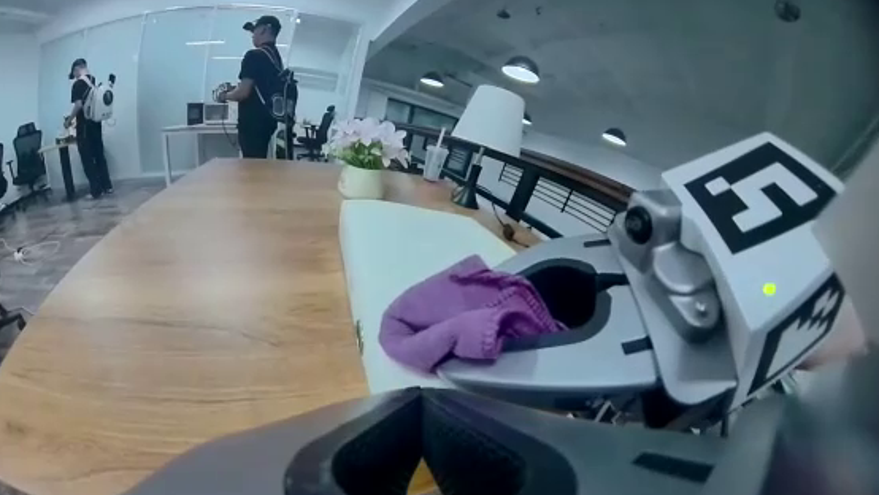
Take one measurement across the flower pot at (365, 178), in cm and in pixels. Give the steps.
True span ≈ 10.9 cm
Edge pixels: (338, 181), (383, 181)
Span in the image = 383 - 338 = 45 px
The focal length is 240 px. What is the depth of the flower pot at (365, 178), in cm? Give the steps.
Distance = focal length * true span / span in the image = 240 * 10.9 / 45 = 58.1 cm
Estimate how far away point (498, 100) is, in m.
0.563
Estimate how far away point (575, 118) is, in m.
4.097
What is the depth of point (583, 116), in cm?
395.4
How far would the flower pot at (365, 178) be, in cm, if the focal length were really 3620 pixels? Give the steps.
Distance = focal length * true span / span in the image = 3620 * 10.9 / 45 = 876.8 cm
